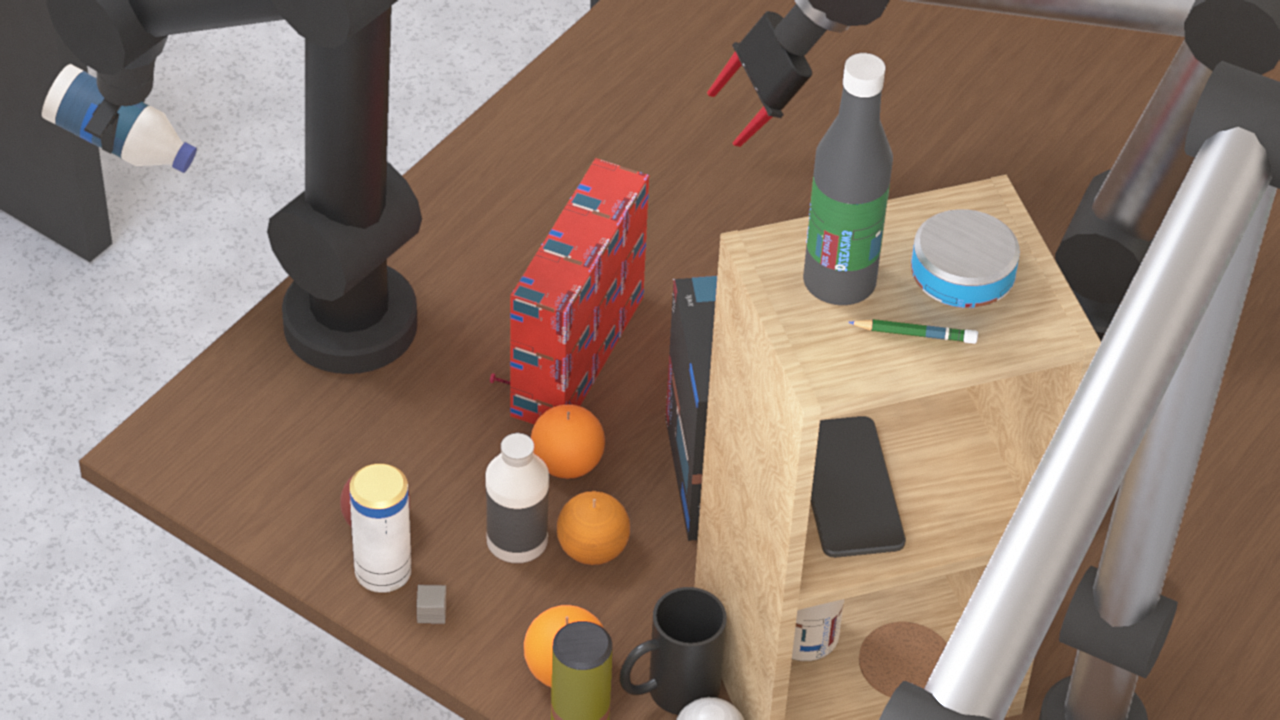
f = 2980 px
1. i need the depth for the block seen at column 431, row 604
(a) 19.7ft
(b) 9.1ft
b
2. Depth reading at the box seen at column 578, row 292?
(a) 9.3ft
(b) 13.8ft
a
3. Checking: how far is the coaster seen at column 900, row 655 from my camera right now?
(a) 17.0ft
(b) 31.8ft
(c) 59.6ft
(d) 9.1ft
d
4. Estimate the distance from the camera to the spot at pixel column 303, row 347.
(a) 5.4ft
(b) 9.8ft
b
5. Between the phone seen at column 853, row 491 and the spot at pixel column 1161, row 63, which is nearer the lens?
(a) the spot at pixel column 1161, row 63
(b) the phone seen at column 853, row 491
b
6. i need the depth for the spot at pixel column 109, row 101
(a) 9.8ft
(b) 5.6ft
a
7. How far into the scene is the spot at pixel column 642, row 615, counting from the camera?
(a) 9.2ft
(b) 17.5ft
a
